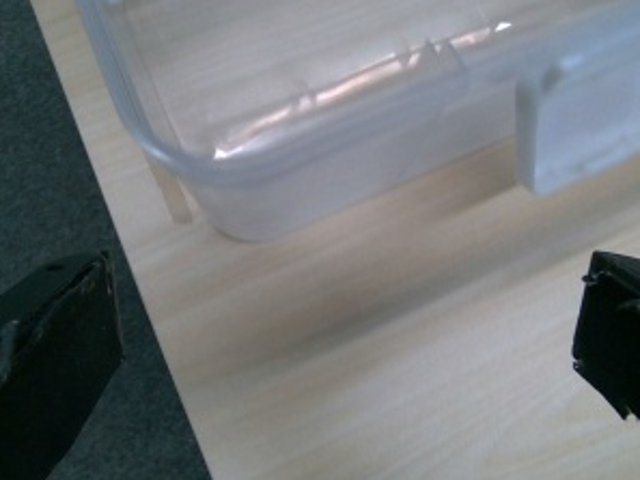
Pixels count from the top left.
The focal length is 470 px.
Operator: How far back from the lens is the point at (432, 416) (millimetres)? A rough figure will do.
Robot: 216 millimetres.
Operator: which is nearer, the point at (563, 403) or the point at (339, 59)
Robot: The point at (563, 403).
Operator: Looking at this photo, would you say the point at (201, 399) is nearer to the camera than the point at (395, 87)? True or false?
Robot: True.
Operator: I'd like the distance from the camera to the point at (218, 233). Answer in millimetres. A rough figure will do.
Robot: 231 millimetres.
Operator: Need depth of the point at (436, 407) from the camera. Answer in millimetres. A rough figure will do.
Robot: 217 millimetres.
Operator: Roughly how far is the point at (563, 403) from the point at (201, 399) in the actual scene (millimetres)? A rough figure will do.
Robot: 168 millimetres.
Operator: How long would a straight line from the point at (218, 233) to the point at (432, 416) be (millimetres)? A rough figure will do.
Robot: 133 millimetres.
